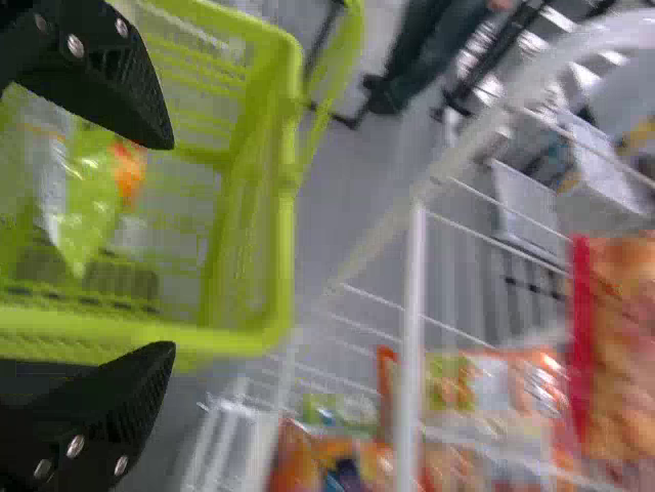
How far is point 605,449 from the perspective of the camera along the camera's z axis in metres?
0.253

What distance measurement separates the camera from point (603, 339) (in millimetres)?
283

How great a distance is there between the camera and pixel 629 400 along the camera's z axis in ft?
0.819

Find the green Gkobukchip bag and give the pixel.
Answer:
(92, 195)

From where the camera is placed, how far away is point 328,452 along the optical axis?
413 millimetres
